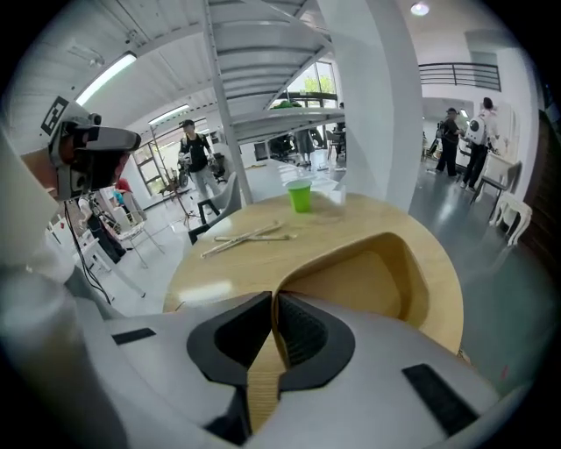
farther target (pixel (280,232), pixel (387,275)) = pixel (280,232)
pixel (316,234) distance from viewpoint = 29 centimeters
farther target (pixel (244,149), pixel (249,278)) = pixel (244,149)
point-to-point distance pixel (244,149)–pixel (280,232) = 464 centimeters
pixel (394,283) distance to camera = 14 centimeters
